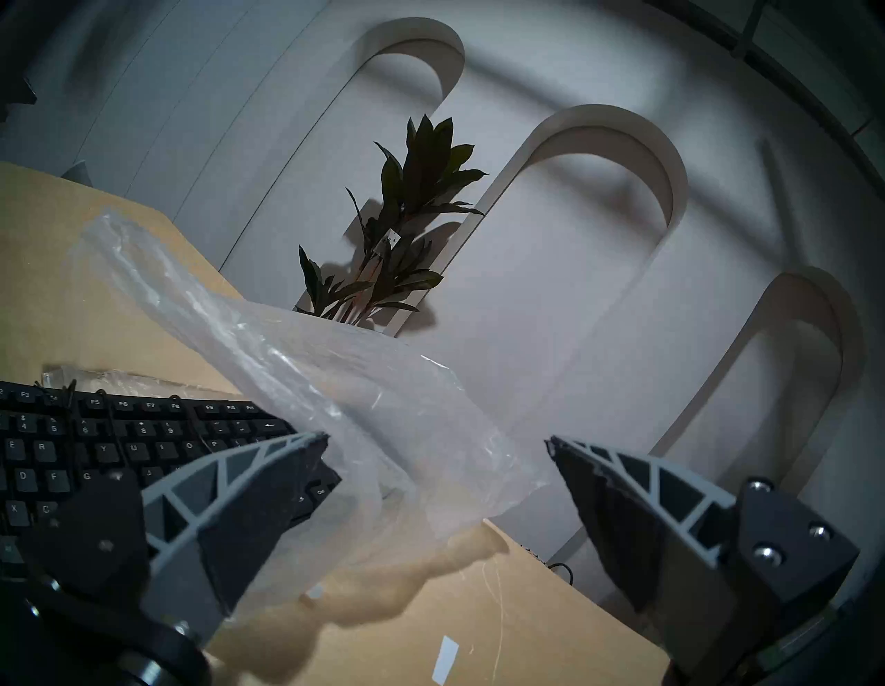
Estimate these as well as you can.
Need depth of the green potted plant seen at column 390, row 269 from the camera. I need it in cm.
156.0

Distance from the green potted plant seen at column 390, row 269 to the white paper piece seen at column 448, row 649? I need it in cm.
147.1

